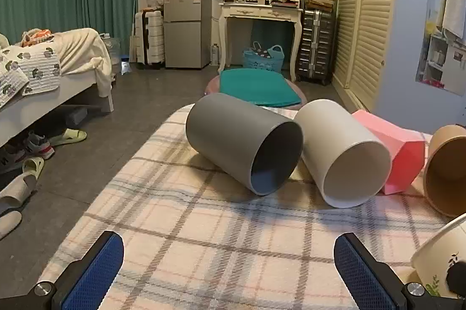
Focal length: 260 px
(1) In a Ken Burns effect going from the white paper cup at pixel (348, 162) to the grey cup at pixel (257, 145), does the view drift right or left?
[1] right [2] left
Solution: [2]
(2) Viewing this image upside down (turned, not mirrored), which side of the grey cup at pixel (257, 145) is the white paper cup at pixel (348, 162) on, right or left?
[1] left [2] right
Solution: [1]
